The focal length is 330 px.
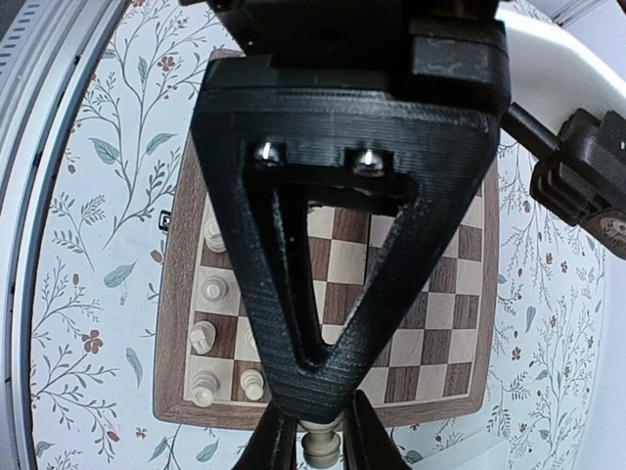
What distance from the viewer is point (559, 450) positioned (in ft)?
1.07

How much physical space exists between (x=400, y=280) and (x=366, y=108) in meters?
0.04

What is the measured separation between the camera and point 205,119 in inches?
2.71

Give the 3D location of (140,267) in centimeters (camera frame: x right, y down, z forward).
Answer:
(-12.9, 2.6, 22.4)

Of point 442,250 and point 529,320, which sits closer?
point 442,250

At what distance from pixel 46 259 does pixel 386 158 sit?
0.872 feet

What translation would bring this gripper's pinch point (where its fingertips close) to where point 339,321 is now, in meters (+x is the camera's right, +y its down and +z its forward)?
(0.017, 0.011, 0.141)

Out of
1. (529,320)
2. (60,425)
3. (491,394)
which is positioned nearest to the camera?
(60,425)

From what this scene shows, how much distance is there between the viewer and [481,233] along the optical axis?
0.28m

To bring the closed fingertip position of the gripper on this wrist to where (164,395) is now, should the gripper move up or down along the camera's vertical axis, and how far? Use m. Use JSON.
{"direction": "down", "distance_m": 0.059}

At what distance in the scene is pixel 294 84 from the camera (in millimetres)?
64

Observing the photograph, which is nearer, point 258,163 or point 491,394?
point 258,163

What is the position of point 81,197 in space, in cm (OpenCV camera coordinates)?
(-18.2, -2.8, 21.6)

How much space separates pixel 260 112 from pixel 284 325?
0.05 m

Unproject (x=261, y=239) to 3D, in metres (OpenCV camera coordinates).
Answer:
(-0.012, 0.001, 0.074)

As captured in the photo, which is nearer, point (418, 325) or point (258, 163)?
point (258, 163)

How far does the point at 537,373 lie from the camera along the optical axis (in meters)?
0.32

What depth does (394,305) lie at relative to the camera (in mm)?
69

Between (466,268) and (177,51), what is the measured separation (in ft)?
1.06

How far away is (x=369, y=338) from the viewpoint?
0.237 ft

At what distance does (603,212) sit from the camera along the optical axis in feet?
0.26

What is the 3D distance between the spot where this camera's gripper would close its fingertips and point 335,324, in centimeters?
14.1

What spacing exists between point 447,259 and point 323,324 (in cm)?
12.0

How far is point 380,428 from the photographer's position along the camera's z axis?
0.07 meters

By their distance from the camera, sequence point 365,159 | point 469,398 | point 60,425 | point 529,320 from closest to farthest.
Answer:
point 365,159 < point 60,425 < point 469,398 < point 529,320

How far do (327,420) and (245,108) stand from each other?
0.08 meters

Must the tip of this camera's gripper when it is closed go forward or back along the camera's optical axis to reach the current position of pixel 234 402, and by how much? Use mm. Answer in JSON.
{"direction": "forward", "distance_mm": 113}
